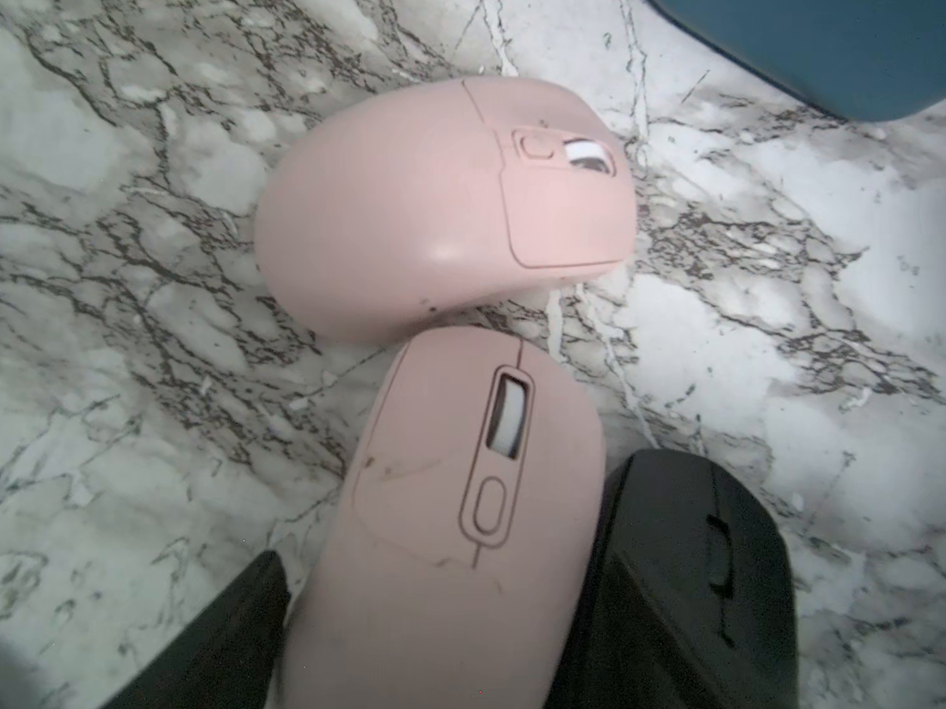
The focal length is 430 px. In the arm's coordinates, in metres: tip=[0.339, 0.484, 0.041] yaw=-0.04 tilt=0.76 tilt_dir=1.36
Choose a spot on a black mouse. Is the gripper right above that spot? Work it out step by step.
Black mouse: pixel (680, 649)
Going straight down, the gripper lands at: (457, 585)
Error right in the picture ≈ 0.031 m
Error up in the picture ≈ -0.003 m
Picture right, in the arm's axes = (cos(yaw), sin(yaw)) = (cos(-0.04), sin(-0.04)) = (0.999, -0.040)
Picture up, in the arm's axes = (-sin(yaw), cos(yaw)) = (0.040, 0.999)
Move = error right × picture right + error up × picture up = 0.031 × (0.999, -0.040) + (-0.003) × (0.040, 0.999) = (0.031, -0.004) m
Goal = tip + move = (0.339, 0.484) + (0.031, -0.004) = (0.370, 0.480) m
Distance to move = √(0.031² + (-0.004)²) = 0.031 m
Lined up (within 0.02 m)? 0.031 ≥ 0.02, so no
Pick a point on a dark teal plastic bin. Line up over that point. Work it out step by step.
Dark teal plastic bin: pixel (870, 43)
Going straight down, the gripper lands at: (457, 585)
Error right in the picture ≈ 0.136 m
Error up in the picture ≈ 0.152 m
Picture right, in the arm's axes = (cos(yaw), sin(yaw)) = (cos(-0.04), sin(-0.04)) = (0.999, -0.040)
Picture up, in the arm's axes = (-sin(yaw), cos(yaw)) = (0.040, 0.999)
Move = error right × picture right + error up × picture up = 0.136 × (0.999, -0.040) + 0.152 × (0.040, 0.999) = (0.142, 0.146) m
Goal = tip + move = (0.339, 0.484) + (0.142, 0.146) = (0.481, 0.630) m
Distance to move = √(0.142² + 0.146²) = 0.204 m
Lined up before the move (within 0.02 m)? 0.204 ≥ 0.02, so no
